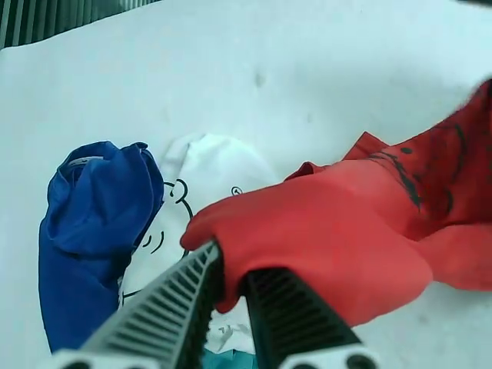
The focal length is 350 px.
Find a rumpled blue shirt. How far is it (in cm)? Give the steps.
Location: (93, 231)
Opposite edges: (46, 334), (125, 147)
Size in the image = sqrt((125 - 46)**2 + (334 - 147)**2) = 203 px
True size ~ 18.6 cm
Distance = focal length * true size / size in the image = 350 * 18.6 / 203 = 32.1 cm
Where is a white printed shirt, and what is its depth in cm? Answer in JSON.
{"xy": [208, 170], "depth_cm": 32.0}
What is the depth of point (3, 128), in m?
0.480
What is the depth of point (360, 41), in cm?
35.7
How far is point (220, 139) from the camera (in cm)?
36.6
